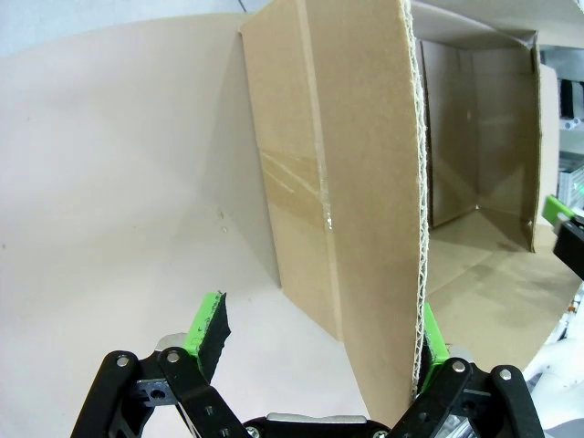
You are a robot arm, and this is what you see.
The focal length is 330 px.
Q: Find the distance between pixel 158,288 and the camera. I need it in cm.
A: 26.8cm, roughly.
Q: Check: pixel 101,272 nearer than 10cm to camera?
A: nope
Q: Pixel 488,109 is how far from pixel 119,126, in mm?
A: It's about 448mm.
